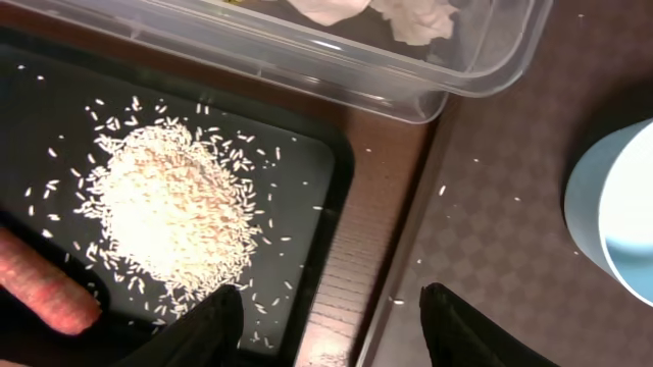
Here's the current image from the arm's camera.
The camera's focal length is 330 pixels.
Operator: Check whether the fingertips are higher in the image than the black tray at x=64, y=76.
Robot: No.
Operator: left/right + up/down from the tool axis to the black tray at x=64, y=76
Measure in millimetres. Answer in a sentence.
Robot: In the plane normal to the approach direction, the tool must move to align with the black tray by 175 millimeters left and 40 millimeters up.
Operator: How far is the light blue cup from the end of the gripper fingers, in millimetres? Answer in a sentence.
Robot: Distance from the claw tips to the light blue cup is estimated at 191 millimeters.
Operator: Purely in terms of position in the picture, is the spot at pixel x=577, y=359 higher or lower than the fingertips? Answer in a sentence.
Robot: In the picture, the spot at pixel x=577, y=359 appears lower than the fingertips.
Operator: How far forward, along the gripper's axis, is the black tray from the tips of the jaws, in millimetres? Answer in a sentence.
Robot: In the gripper's forward direction, the gap from the tips to the black tray measures 156 millimeters.
